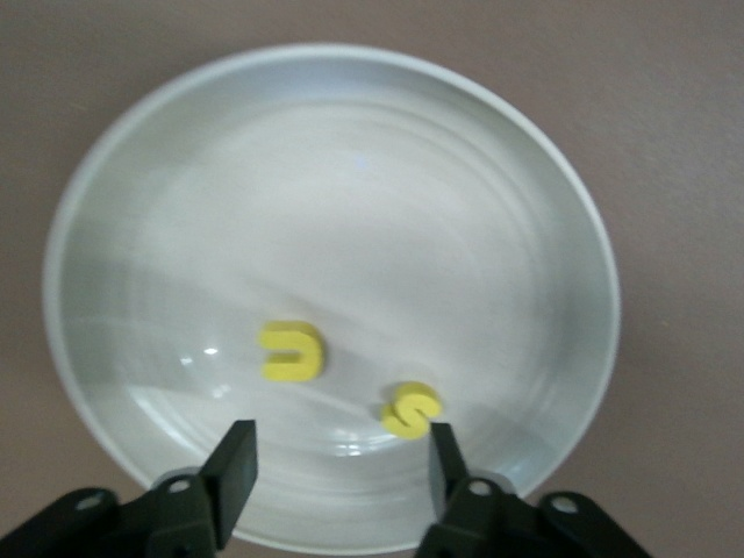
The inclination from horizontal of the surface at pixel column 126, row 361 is 30°.
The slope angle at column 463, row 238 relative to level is 3°.
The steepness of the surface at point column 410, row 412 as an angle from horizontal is 5°.
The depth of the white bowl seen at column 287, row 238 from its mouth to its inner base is 2.2 cm.
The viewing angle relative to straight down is 20°.
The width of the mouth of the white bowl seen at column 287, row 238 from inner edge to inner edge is 18.9 cm.
